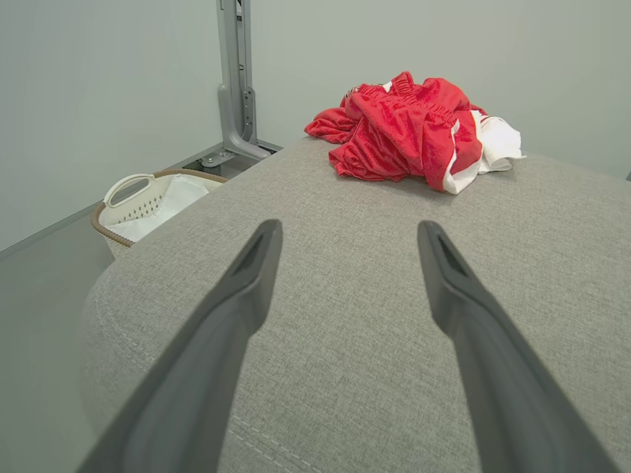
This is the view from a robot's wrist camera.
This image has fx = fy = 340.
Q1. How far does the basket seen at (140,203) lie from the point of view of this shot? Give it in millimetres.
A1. 694 millimetres.

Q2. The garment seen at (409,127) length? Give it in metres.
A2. 0.258 metres.

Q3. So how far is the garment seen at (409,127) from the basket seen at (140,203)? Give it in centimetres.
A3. 60.9 centimetres.

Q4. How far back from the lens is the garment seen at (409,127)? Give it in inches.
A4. 12.7 inches.

